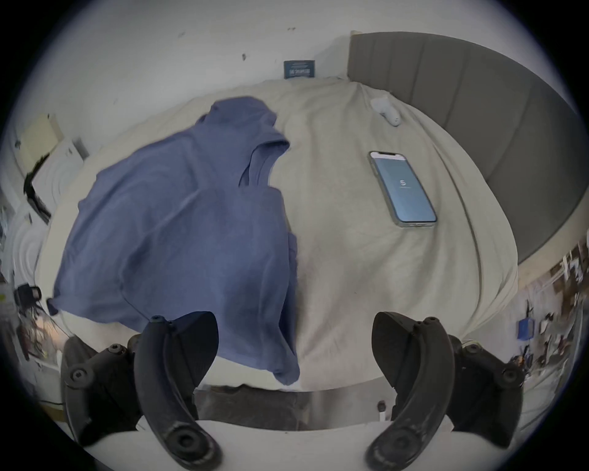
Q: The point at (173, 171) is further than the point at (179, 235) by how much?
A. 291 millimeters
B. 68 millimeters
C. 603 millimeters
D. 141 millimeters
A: B
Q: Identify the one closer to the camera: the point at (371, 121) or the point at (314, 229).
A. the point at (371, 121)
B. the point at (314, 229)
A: B
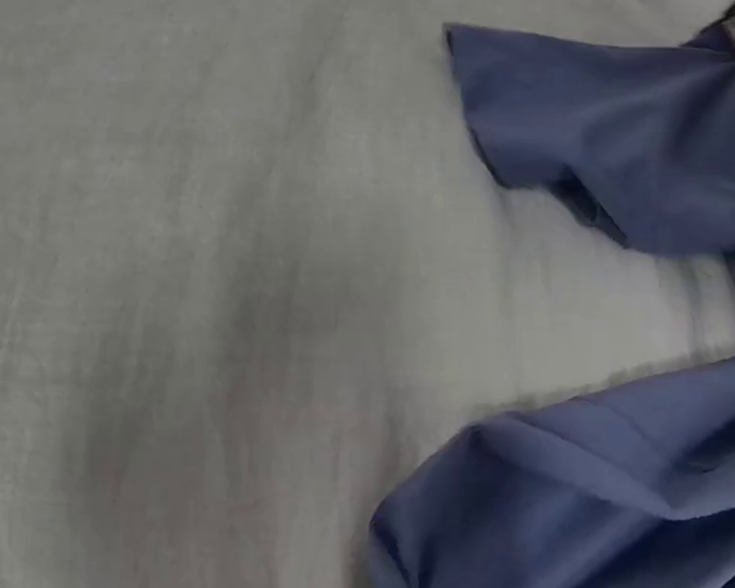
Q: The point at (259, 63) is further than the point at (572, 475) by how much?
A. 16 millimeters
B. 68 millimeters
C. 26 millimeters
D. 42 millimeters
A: B
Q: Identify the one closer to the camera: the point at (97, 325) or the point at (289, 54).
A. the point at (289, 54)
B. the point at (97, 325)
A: B
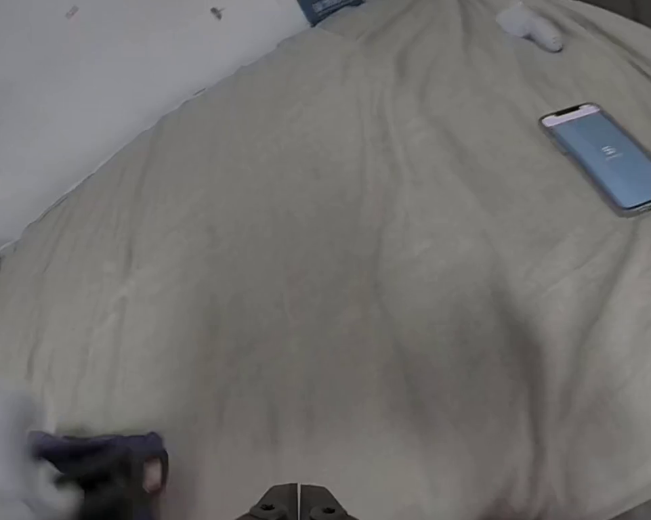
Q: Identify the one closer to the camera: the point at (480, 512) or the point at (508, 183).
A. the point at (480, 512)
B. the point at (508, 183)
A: A
